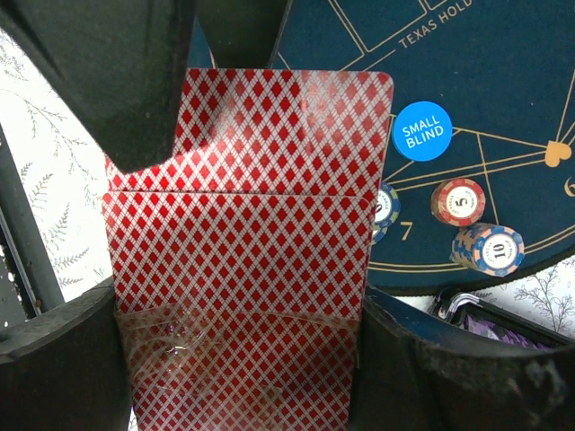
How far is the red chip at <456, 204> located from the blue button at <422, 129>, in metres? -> About 0.069 metres
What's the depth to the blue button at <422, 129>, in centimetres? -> About 32.7 centimetres
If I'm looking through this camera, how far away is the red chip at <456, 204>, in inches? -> About 12.8 inches
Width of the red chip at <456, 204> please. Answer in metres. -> About 0.044 metres
